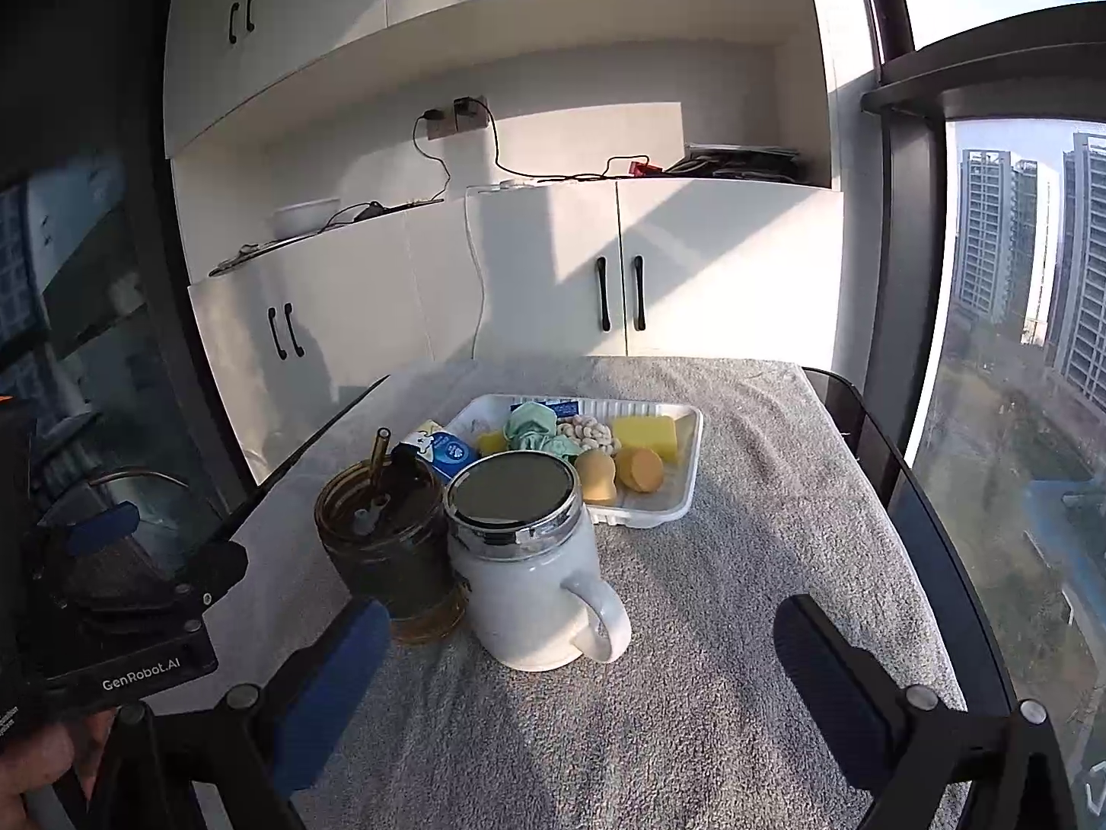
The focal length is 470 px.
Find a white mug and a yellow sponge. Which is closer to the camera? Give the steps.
White mug: at (542, 608), depth ≈ 24.7 cm
Yellow sponge: at (639, 432), depth ≈ 46.9 cm
Depths: 24.7 < 46.9
Answer: white mug
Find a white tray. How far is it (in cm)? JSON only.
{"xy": [487, 412], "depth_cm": 56.3}
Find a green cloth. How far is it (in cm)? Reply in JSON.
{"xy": [530, 429], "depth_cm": 41.0}
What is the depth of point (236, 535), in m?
0.42
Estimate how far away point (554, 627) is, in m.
0.26
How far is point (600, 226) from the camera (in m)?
0.70
